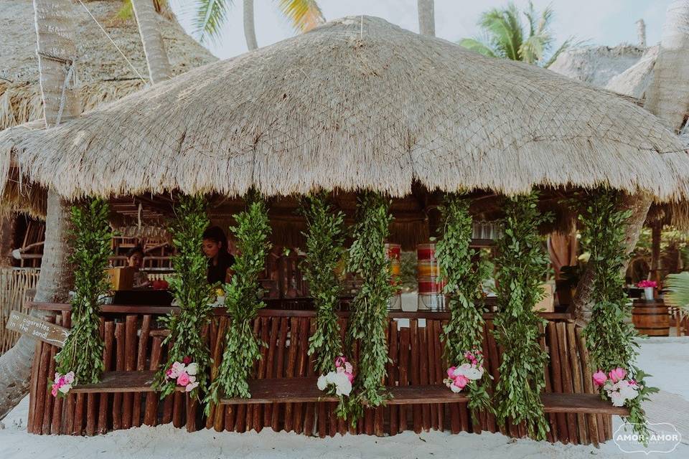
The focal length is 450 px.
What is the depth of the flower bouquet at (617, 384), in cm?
312.1
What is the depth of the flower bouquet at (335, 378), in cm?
312.1
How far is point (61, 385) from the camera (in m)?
3.20
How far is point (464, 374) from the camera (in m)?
3.17
